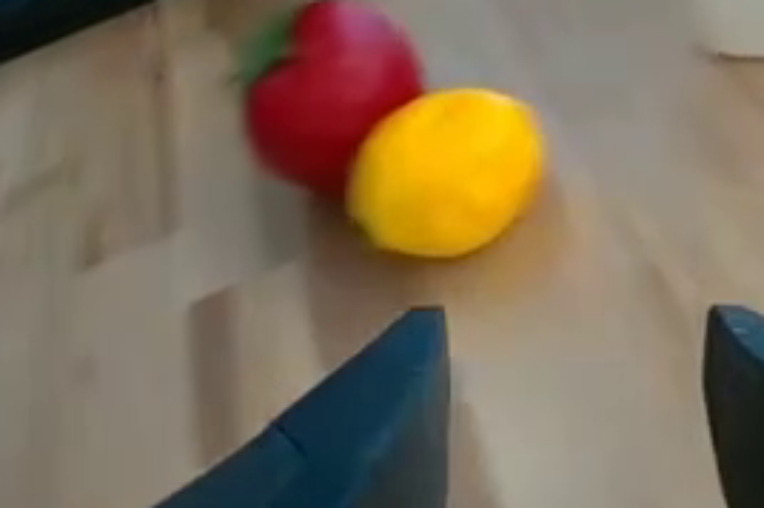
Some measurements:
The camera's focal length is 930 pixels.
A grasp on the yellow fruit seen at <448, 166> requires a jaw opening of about 6.3 centimeters.
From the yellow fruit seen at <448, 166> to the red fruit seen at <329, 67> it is 5.8 centimeters.
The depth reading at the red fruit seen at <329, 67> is 31.1 centimeters.
